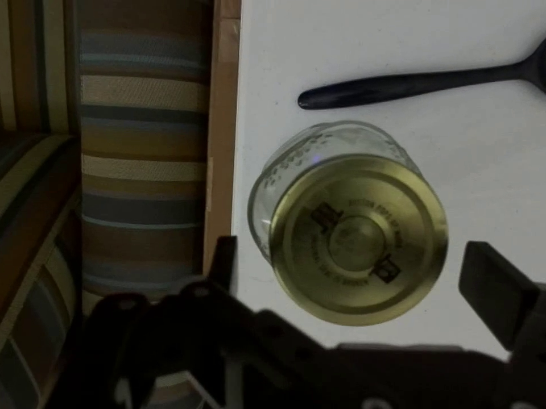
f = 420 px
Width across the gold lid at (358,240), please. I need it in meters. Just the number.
0.066
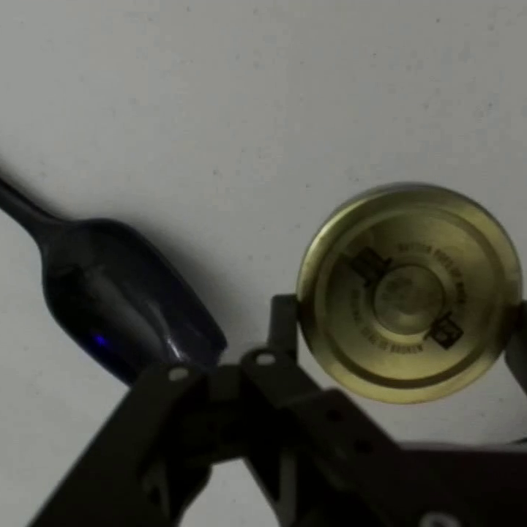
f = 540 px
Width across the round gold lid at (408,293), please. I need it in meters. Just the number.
0.065
